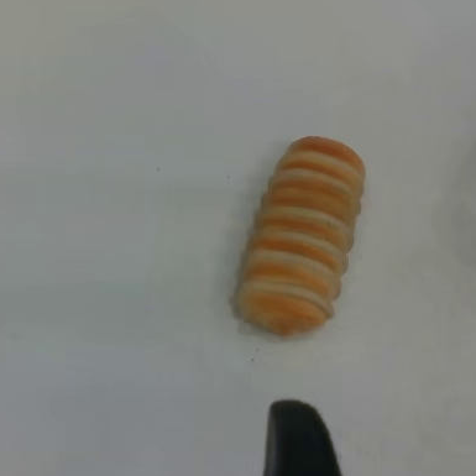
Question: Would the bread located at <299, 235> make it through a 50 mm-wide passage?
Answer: no

